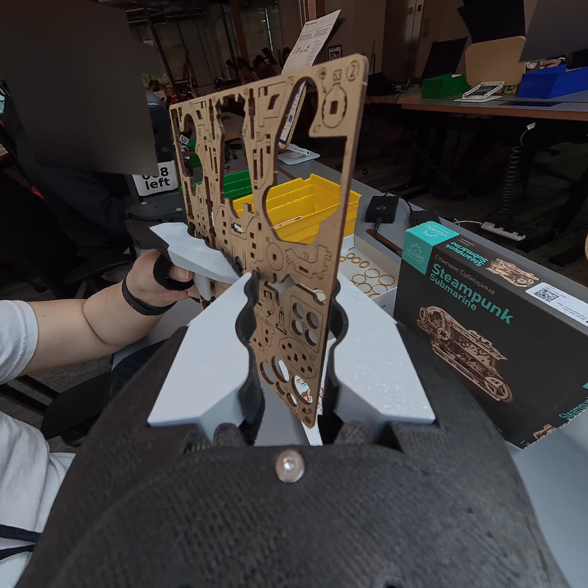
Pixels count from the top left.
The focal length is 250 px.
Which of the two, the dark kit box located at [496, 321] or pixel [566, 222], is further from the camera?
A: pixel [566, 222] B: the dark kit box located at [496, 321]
A

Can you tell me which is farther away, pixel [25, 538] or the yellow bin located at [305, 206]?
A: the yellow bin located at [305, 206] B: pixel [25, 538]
A

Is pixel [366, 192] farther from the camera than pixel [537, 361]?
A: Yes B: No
A

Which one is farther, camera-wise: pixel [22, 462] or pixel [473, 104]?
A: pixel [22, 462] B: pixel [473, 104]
B

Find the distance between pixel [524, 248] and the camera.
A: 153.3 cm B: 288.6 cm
A

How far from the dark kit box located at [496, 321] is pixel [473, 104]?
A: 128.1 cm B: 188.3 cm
B

